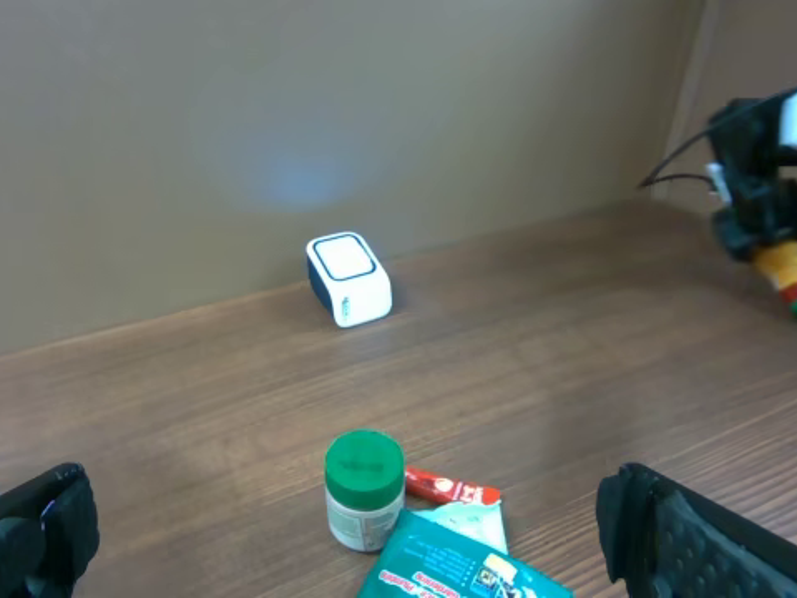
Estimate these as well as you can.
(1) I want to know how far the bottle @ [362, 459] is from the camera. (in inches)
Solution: 17 in
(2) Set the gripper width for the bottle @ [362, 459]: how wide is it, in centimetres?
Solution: 6 cm
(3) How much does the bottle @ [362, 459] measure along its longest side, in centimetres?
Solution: 10 cm
